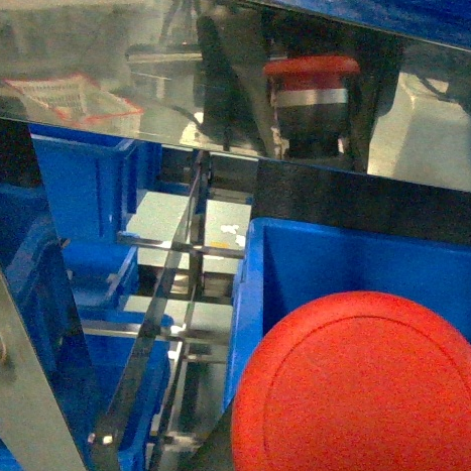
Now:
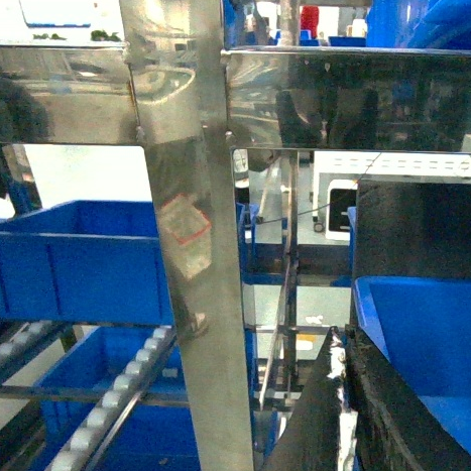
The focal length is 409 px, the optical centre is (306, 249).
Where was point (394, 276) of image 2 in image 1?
[294, 220]
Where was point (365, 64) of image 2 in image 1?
moved
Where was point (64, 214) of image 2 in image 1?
out of view
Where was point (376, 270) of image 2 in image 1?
[275, 212]
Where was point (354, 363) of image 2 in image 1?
on the gripper
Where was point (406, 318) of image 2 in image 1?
[302, 265]
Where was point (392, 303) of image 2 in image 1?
[288, 248]
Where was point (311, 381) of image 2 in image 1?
on the gripper
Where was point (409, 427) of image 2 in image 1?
on the gripper
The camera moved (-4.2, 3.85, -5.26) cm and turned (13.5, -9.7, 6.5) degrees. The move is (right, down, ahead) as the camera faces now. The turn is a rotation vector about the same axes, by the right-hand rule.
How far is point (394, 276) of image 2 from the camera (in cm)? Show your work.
Match in image 1: (294, 220)
Lens distortion: small
Corrected for the turn = (294, 220) rotated by (-13.5, 9.7, -6.5) degrees = (366, 315)
Disparity in y = 315 − 276 = 39 px
Pixels from centre = 315 − 249 = 66 px
Depth = (focal length × move down − pixels from centre × move ahead) ÷ disparity = (409 × 3.85 − 66 × (-5.26)) ÷ 39 = (1574.65 − (-347.16)) ÷ 39 = 1921.81 ÷ 39 = 49.3 cm
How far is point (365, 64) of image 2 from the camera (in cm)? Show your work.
Match in image 1: it moved, so can't triangulate
Depth ≈ 14.4 cm
